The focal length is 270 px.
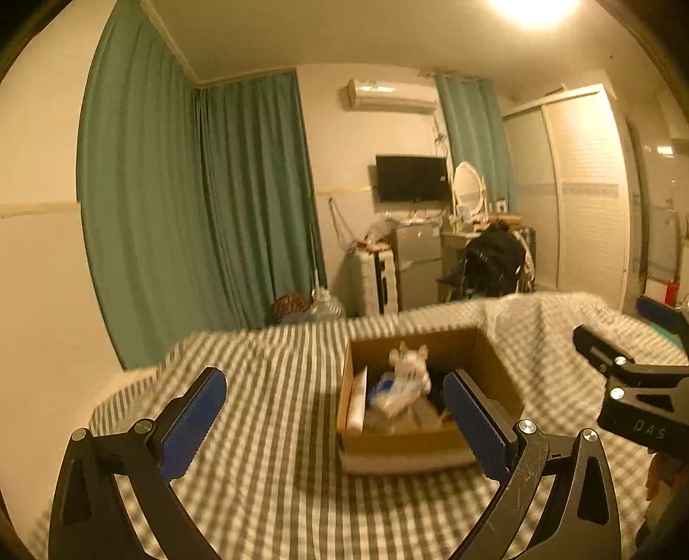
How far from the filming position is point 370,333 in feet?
1.872

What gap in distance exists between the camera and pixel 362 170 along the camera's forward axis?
2.118 m

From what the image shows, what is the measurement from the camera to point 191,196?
164.9cm

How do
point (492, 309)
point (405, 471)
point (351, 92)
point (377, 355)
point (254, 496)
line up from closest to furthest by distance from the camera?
point (254, 496) < point (405, 471) < point (377, 355) < point (492, 309) < point (351, 92)

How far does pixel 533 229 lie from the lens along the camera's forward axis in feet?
6.636

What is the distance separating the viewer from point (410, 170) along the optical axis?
210.9cm

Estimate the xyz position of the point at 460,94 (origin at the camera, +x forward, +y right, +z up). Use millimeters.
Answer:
(1947, 1327, 2085)

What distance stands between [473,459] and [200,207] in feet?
7.351

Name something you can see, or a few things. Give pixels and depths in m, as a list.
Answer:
- blue-and-white packet (388, 388): 0.316 m
- white plush toy (409, 366): 0.340 m
- small fridge (416, 263): 1.978 m
- checked bedspread (267, 474): 0.269 m
- box (401, 448): 0.237 m
- wall TV (411, 178): 2.133 m

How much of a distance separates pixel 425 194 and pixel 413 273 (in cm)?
80.2

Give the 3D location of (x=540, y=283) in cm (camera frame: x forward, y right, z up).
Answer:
(220.5, 220.3, 11.8)

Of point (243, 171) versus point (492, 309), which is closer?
point (492, 309)

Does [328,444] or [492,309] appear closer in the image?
[328,444]

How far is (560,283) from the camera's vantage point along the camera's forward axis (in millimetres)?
1918

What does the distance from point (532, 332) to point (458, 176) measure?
90.23 inches

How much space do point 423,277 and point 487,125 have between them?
1.914m

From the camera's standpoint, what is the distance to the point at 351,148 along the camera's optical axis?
2061mm

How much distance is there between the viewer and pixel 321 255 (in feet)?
7.419
